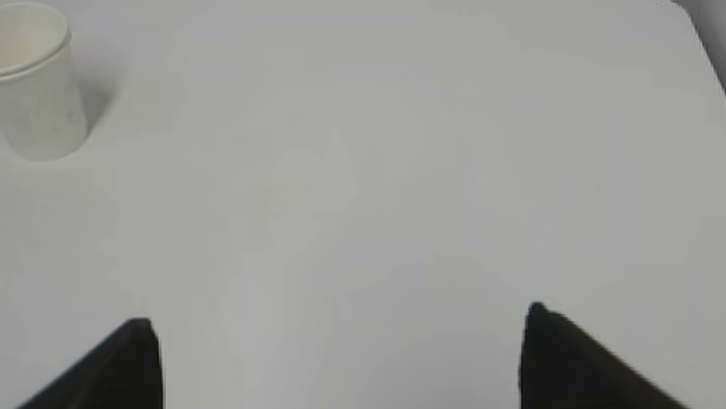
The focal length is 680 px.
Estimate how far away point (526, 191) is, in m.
0.494
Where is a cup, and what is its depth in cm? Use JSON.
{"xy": [25, 78], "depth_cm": 43.3}
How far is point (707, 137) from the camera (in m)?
0.544
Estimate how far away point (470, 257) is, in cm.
45.1
